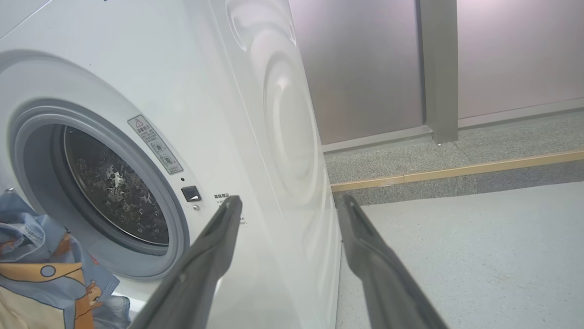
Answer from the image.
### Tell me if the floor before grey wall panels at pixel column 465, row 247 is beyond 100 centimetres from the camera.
No

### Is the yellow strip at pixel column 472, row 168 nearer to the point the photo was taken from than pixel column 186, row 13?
No

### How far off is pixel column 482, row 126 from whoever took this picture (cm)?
101.5 centimetres

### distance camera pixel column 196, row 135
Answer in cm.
26.5 centimetres

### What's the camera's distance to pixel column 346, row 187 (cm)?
94.8 centimetres

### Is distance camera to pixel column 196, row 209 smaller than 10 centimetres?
No

